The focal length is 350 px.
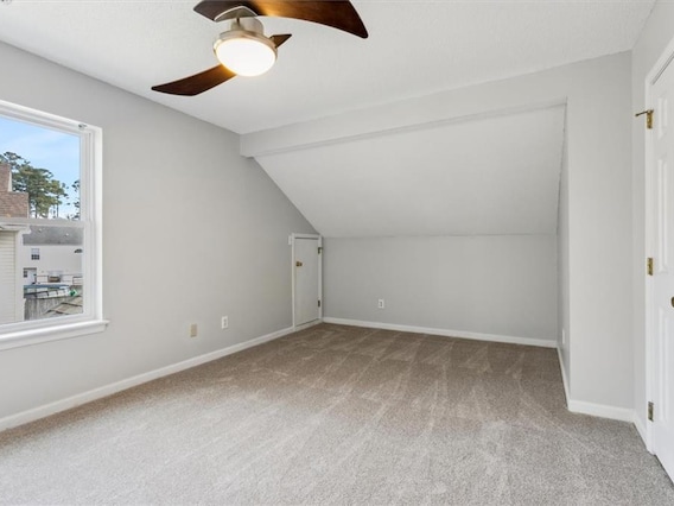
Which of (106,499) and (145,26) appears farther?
(145,26)

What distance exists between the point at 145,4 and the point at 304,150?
2.10 metres

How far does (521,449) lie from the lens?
201 centimetres

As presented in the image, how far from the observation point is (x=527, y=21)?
2023 mm

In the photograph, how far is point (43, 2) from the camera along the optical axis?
1867mm

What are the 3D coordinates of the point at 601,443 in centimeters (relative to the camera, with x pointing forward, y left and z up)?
(205, -154, -111)

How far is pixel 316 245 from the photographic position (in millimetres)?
5455

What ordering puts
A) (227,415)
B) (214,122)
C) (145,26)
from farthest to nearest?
(214,122)
(227,415)
(145,26)

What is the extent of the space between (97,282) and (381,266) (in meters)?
3.49

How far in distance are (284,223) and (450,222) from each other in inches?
84.8

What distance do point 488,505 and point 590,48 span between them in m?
2.74

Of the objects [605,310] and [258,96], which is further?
[258,96]

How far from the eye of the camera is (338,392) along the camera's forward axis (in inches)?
112

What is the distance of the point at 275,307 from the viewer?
15.0 ft

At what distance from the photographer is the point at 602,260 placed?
2.36m

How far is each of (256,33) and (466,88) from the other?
1923 mm

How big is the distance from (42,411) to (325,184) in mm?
3310

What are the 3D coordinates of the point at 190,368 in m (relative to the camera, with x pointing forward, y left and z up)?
(3.38, 1.42, -1.12)

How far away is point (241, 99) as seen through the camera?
3.05 m

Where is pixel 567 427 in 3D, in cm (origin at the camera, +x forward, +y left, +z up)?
(225, -147, -111)

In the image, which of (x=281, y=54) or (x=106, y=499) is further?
(x=281, y=54)

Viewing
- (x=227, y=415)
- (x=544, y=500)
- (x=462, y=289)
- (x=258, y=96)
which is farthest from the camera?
(x=462, y=289)

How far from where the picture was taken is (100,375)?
8.95 feet
